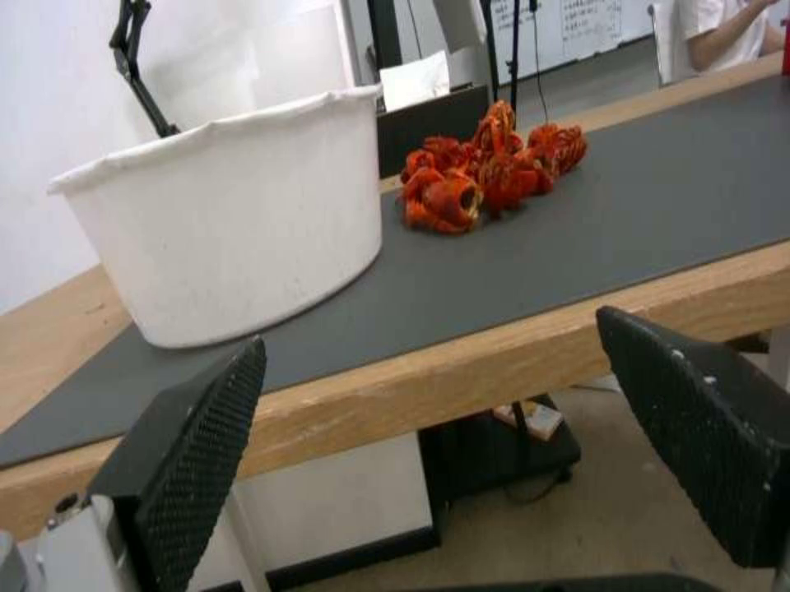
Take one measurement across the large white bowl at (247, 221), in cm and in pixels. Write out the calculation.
Real size: about 17.8 cm
Edges: (105, 267), (378, 180)
Apparent size = sqrt((378 - 105)^2 + (267 - 180)^2) = 287 px
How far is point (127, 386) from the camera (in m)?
0.227
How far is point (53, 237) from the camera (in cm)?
71.9
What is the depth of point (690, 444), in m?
0.086
